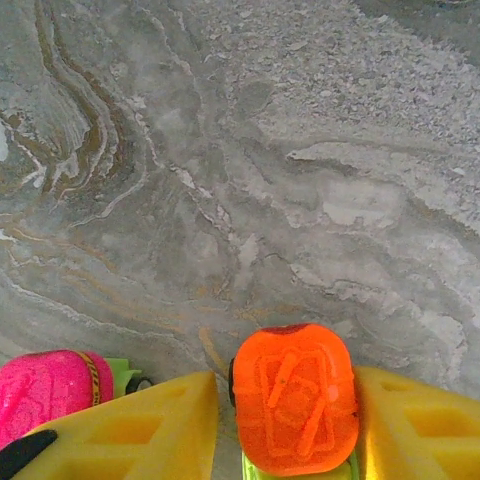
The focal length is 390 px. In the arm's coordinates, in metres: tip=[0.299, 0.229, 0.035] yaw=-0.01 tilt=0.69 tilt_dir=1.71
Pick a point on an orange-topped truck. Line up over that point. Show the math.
Orange-topped truck: at (296, 410)
Where the gripper would land: (283, 388)
Error right in the image ≈ 0.004 m
Error up in the image ≈ -0.003 m
Image right, in the arm's axes = (cos(yaw), sin(yaw)) = (cos(-0.01), sin(-0.01)) = (1.000, -0.010)
Image up, in the arm's axes = (-sin(yaw), cos(yaw)) = (0.010, 1.000)
Move = error right * image right + error up * image up = 0.004 * (1.000, -0.010) + (-0.003) * (0.010, 1.000) = (0.004, -0.003) m
New position = tip + move = (0.299, 0.229) + (0.004, -0.003) = (0.303, 0.226) m
Distance to move = sqrt(0.004^2 + (-0.003)^2) = 0.005 m
Lined up already (within 0.02 m)? 0.005 < 0.02, so yes
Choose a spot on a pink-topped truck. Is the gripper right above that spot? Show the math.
Pink-topped truck: at (43, 400)
Where the gripper would land: (283, 388)
Error right in the image ≈ -0.050 m
Error up in the image ≈ -0.001 m
Image right, in the arm's axes = (cos(yaw), sin(yaw)) = (cos(-0.01), sin(-0.01)) = (1.000, -0.010)
Image up, in the arm's axes = (-sin(yaw), cos(yaw)) = (0.010, 1.000)
Move = error right * image right + error up * image up = -0.050 * (1.000, -0.010) + (-0.001) * (0.010, 1.000) = (-0.050, -0.001) m
New position = tip + move = (0.299, 0.229) + (-0.050, -0.001) = (0.249, 0.228) m
Distance to move = sqrt((-0.050)^2 + (-0.001)^2) = 0.050 m
Lined up (within 0.02 m)? 0.050 >= 0.02, so no
